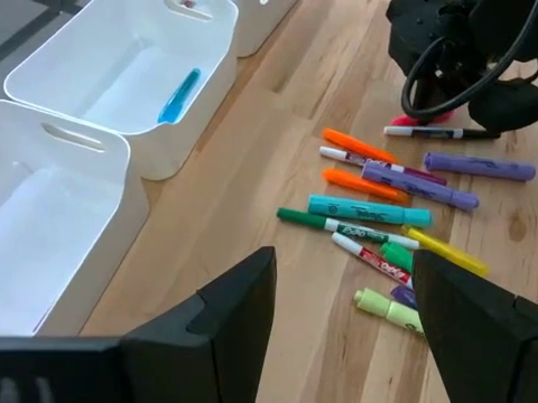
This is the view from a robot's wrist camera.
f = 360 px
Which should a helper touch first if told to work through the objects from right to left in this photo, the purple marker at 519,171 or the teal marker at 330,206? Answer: the purple marker
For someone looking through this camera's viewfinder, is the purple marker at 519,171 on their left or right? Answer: right
